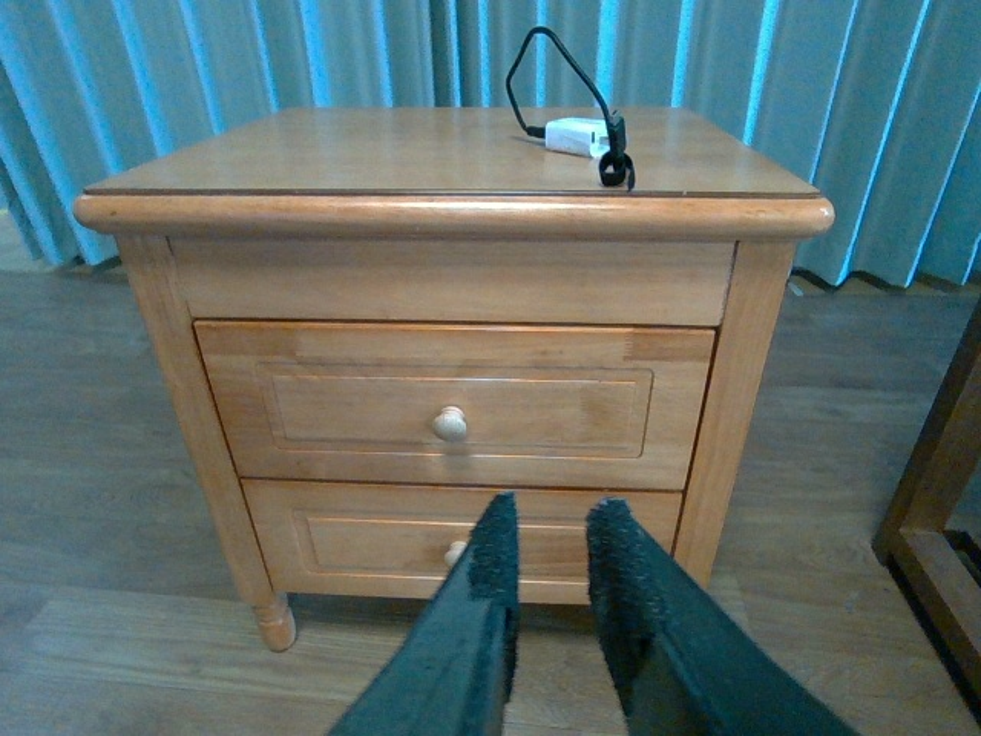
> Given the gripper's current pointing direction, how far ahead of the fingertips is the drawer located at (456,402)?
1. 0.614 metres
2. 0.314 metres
2.
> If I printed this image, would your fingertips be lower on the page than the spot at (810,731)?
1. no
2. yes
1.
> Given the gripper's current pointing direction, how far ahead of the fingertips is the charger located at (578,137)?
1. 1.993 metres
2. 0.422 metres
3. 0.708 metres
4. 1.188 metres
2.
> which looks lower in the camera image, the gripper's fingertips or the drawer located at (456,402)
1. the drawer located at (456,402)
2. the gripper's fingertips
2.
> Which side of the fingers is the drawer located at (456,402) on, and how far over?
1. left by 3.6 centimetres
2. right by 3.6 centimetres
1.
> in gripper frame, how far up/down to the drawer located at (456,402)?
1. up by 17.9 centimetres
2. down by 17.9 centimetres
2.
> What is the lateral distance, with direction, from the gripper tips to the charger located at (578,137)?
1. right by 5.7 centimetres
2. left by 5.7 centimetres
1.
